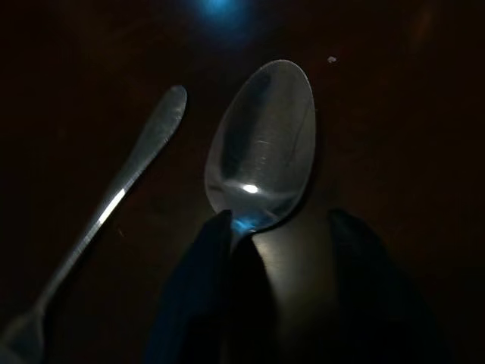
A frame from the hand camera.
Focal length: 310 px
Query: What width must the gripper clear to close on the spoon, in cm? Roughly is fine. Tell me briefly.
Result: Somewhere near 4 cm.
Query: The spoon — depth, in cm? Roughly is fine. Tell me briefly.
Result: Roughly 12 cm.
